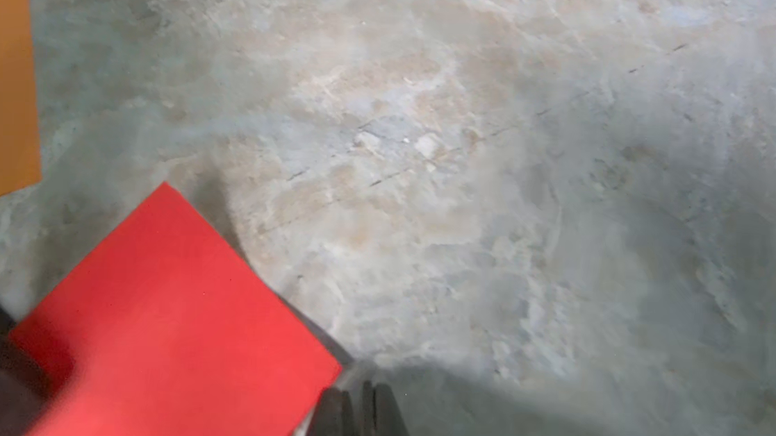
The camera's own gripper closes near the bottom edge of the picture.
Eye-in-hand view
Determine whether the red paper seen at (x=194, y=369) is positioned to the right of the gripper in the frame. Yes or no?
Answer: No.
